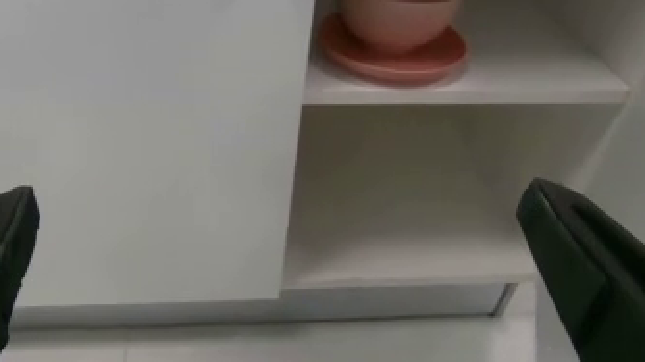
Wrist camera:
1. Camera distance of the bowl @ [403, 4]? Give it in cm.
around 70.8 cm
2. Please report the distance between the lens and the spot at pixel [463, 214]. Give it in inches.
around 39.0 in
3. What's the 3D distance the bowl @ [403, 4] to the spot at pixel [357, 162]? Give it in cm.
around 37.5 cm
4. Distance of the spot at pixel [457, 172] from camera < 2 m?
yes
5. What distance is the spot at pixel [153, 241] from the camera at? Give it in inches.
around 29.2 in
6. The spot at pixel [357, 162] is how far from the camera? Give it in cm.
around 104.7 cm
